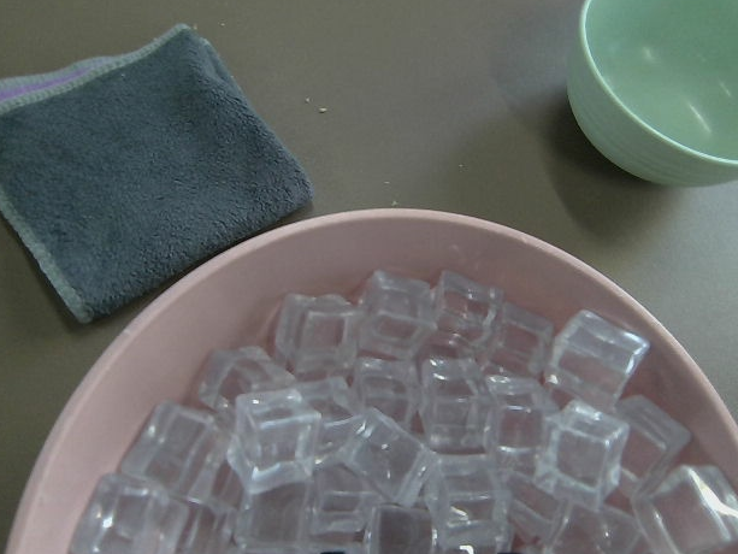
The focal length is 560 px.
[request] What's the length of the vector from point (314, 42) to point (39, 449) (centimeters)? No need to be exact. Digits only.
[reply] 25
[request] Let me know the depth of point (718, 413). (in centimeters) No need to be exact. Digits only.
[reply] 17
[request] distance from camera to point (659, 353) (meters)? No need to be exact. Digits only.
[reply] 0.18
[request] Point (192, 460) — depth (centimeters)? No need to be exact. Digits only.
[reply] 17
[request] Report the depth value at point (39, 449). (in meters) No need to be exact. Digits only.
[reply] 0.22
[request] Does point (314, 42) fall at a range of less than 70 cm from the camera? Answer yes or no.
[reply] yes
